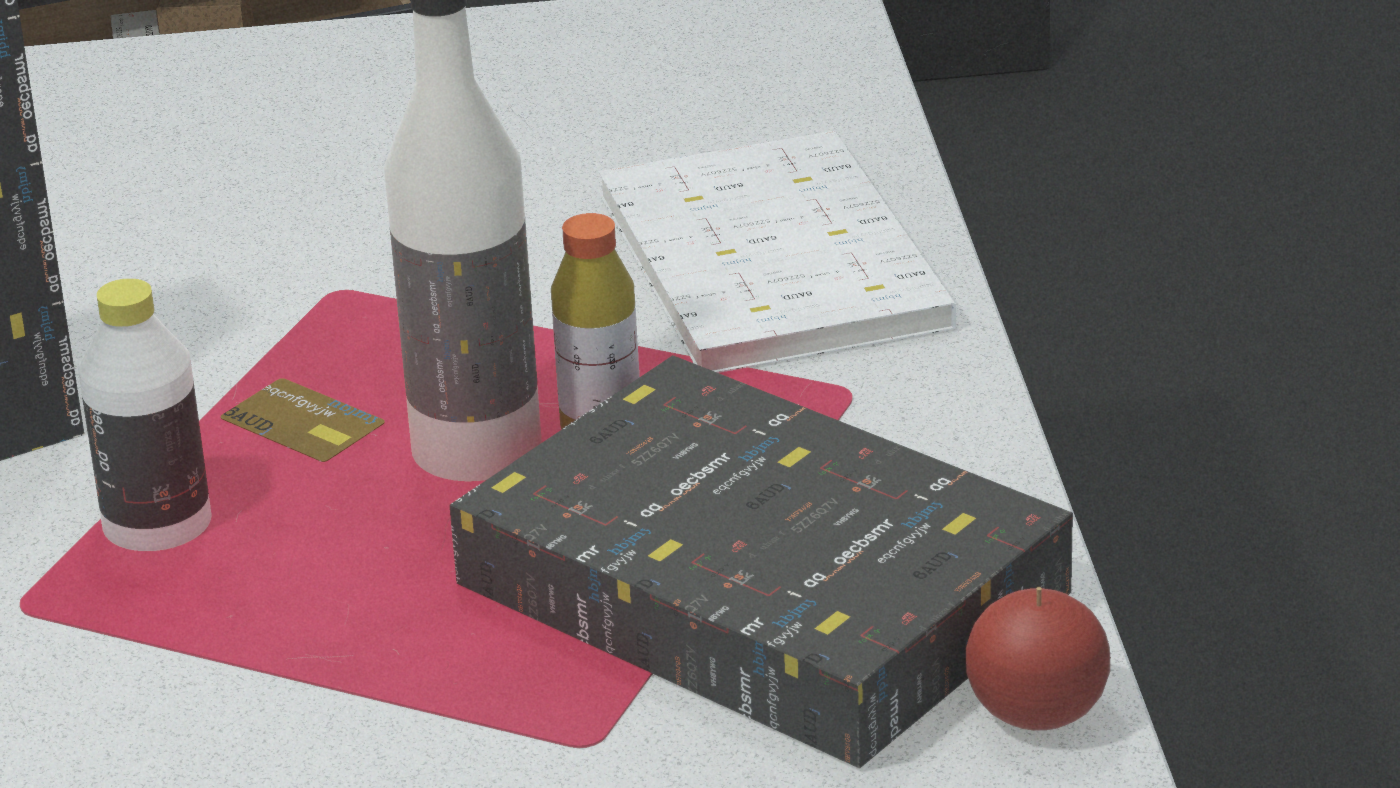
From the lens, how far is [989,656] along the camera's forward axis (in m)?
1.806

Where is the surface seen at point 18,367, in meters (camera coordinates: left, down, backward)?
(0.394, -0.015, -2.068)

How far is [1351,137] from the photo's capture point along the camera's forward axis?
3.748m

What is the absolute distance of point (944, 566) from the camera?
186.6 centimetres

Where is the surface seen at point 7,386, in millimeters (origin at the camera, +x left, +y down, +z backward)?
(401, -4, -2070)

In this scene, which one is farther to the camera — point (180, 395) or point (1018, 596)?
point (180, 395)

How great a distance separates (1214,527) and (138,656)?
1.440 meters

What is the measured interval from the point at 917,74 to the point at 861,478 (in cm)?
199.0

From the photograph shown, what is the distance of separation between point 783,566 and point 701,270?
1.236 feet

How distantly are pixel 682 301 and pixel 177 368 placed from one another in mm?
353

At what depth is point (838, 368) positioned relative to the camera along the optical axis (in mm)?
2143

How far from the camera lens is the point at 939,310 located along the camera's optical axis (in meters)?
2.165

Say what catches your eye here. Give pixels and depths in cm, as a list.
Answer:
- book (774, 252): 222.3 cm
- bottle (592, 318): 203.3 cm

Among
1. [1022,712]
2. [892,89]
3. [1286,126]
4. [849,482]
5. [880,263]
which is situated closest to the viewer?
[1022,712]

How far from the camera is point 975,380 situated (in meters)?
2.125

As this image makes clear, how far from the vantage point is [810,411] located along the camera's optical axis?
6.560 feet

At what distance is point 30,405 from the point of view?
2084 millimetres

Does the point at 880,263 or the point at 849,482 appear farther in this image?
the point at 880,263
